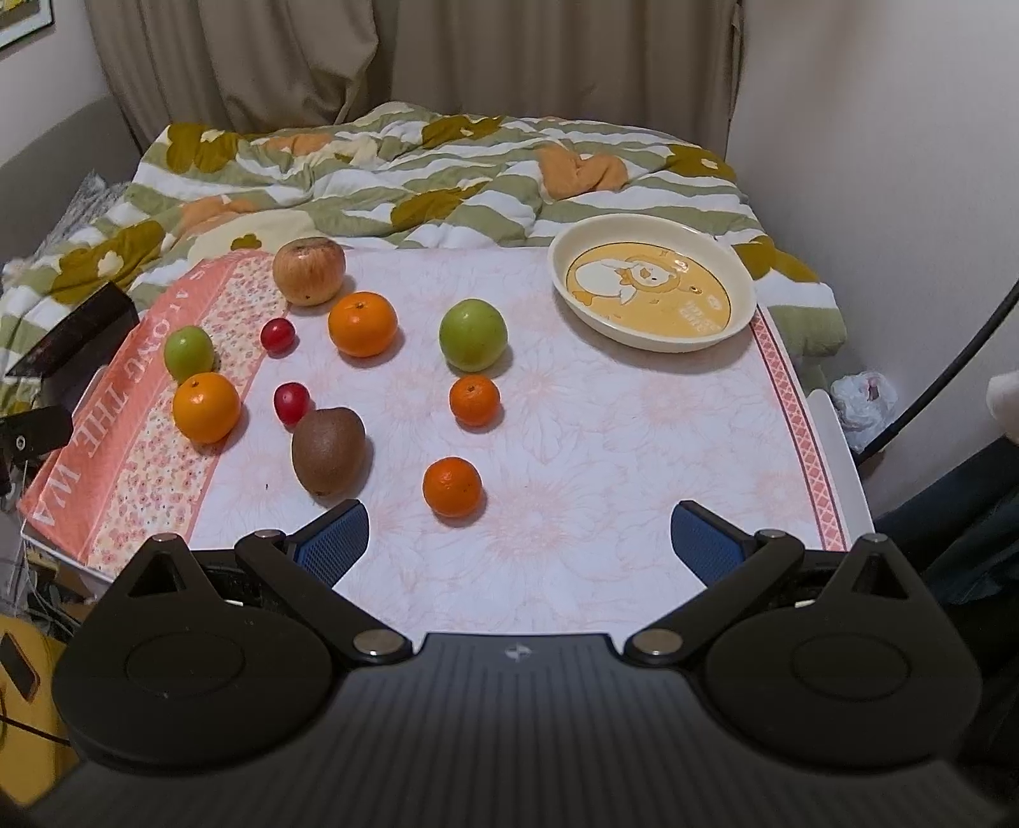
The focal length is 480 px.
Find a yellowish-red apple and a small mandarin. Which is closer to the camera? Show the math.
Yellowish-red apple: pixel (309, 271), depth ≈ 38.9 cm
Small mandarin: pixel (475, 400), depth ≈ 32.6 cm
Comparison: 32.6 < 38.9
Closer to the camera: small mandarin
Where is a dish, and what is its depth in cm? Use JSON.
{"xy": [653, 290], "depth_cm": 43.4}
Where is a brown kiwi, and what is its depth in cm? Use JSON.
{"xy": [328, 451], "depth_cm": 28.5}
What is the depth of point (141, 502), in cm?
28.7
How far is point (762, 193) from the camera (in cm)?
108.6
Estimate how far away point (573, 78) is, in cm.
124.9
